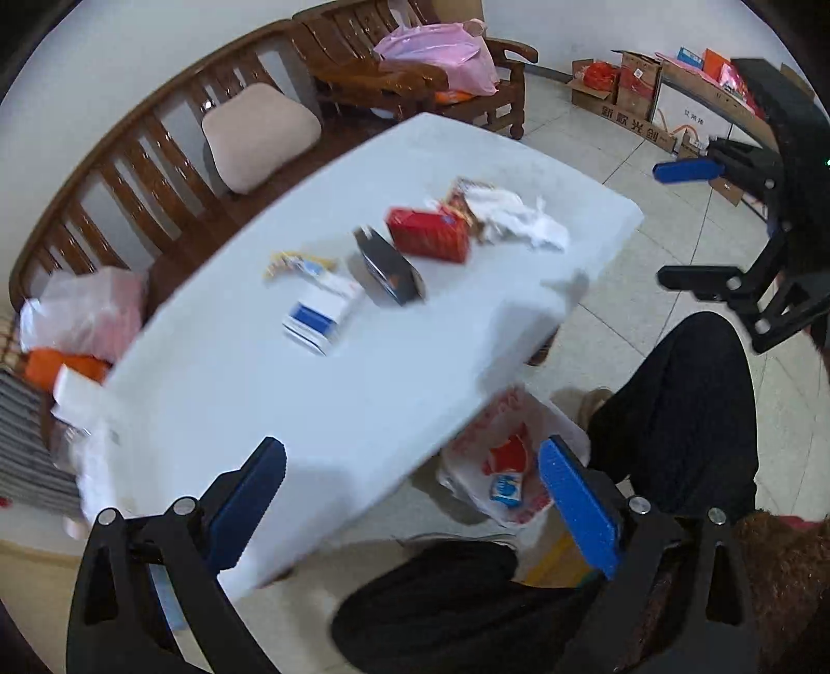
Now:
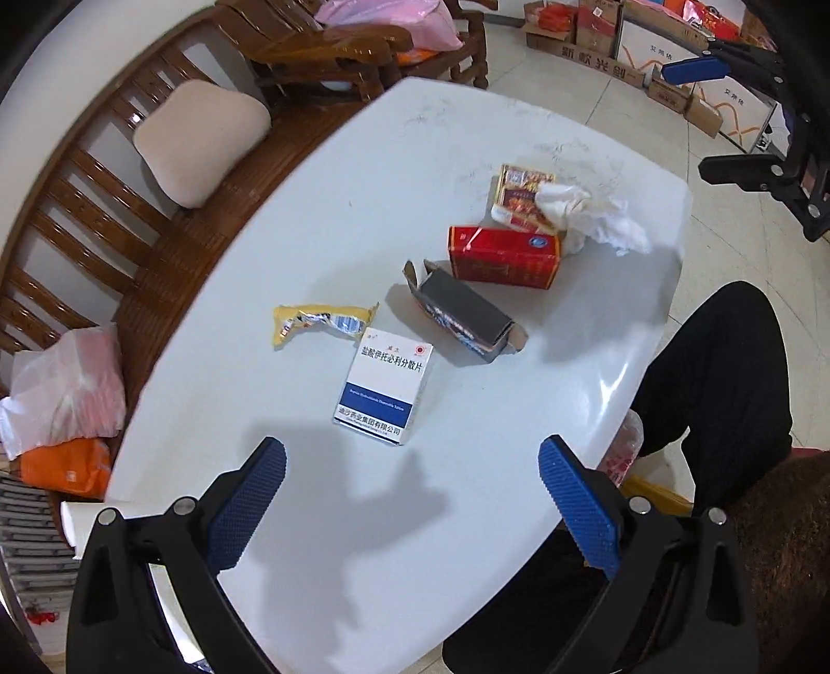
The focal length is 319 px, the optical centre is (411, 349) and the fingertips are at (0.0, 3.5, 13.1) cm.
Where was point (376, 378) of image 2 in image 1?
[318, 301]
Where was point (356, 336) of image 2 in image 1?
[317, 277]
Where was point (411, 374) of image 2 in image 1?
[340, 301]
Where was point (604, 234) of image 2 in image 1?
[520, 227]
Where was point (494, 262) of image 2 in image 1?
[418, 235]
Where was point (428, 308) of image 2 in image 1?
[366, 262]
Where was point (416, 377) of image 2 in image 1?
[342, 303]
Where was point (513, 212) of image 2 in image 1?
[448, 206]
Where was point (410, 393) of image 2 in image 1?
[335, 313]
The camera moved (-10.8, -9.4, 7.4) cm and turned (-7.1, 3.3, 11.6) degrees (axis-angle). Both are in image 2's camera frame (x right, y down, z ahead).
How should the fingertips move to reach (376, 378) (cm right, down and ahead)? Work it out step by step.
Same point in image 1: (318, 301)
Lens distortion: small
With the camera's turn undone = (318, 301) rotated by (7.1, -3.3, -11.6) degrees = (283, 281)
Disparity in y = 281 − 378 = -97 px
Pixels from centre = 281 − 349 = -68 px
Depth = (focal length × move down − pixels from centre × move ahead) ÷ disparity = (319 × (-9.4) − (-68) × 7.4) ÷ (-97) = (-2998.6 − (-503.2)) ÷ (-97) = -2495.4 ÷ (-97) = 25.7 cm
Right of the camera = (x − centre x) × depth ÷ focal length = (376 − 411) × 25.7 ÷ 319 = -2.8 cm
Down from the camera = (y − centre y) × depth ÷ focal length = (378 − 349) × 25.7 ÷ 319 = 2.3 cm
From the fingertips = (right, down, depth) − fingertips = (-2.8, 2.3, 25.7) − (0.0, 3.5, 13.1) = (-2.8, -1.2, 12.6) cm
Between the fingers? no
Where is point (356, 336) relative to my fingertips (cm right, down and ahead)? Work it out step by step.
Same point in image 1: (317, 277)
Lens distortion: too large to triangulate
Depth ≈ 27.3 cm
Right of the camera = (x − centre x) × depth ÷ focal length = (356 − 411) × 27.3 ÷ 319 = -4.7 cm
Down from the camera = (y − centre y) × depth ÷ focal length = (336 − 349) × 27.3 ÷ 319 = -1.1 cm
From the fingertips = (right, down, depth) − fingertips = (-4.7, -1.1, 27.3) − (0.0, 3.5, 13.1) = (-4.7, -4.6, 14.2) cm
Between the fingers? no
